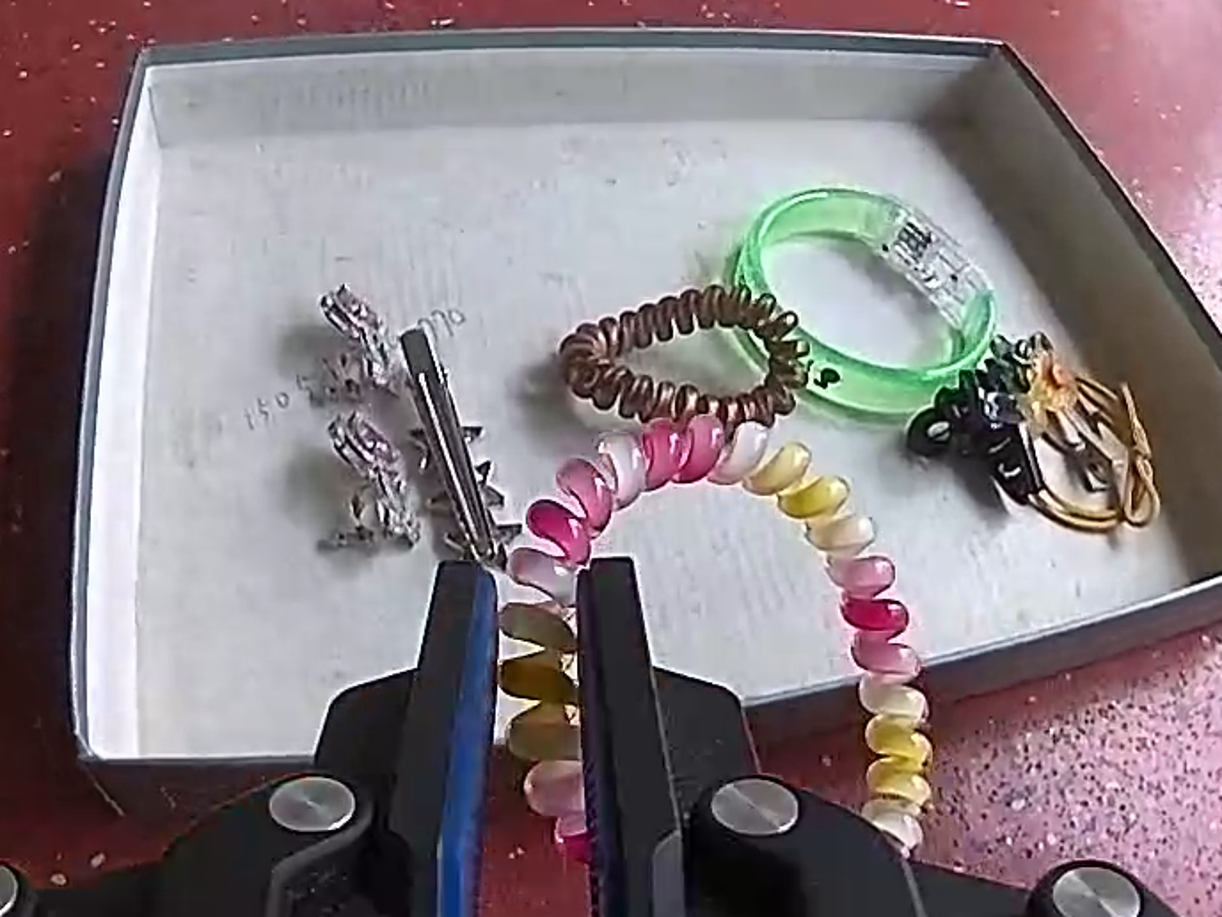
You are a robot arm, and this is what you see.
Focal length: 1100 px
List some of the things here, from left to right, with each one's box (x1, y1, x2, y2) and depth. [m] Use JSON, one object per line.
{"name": "silver hair clip", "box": [304, 284, 401, 405], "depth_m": 0.261}
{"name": "silver hair clip", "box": [323, 412, 423, 549], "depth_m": 0.239}
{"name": "silver hair clip", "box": [400, 327, 519, 569], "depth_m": 0.239}
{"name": "green plastic bracelet", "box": [730, 187, 998, 419], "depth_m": 0.309}

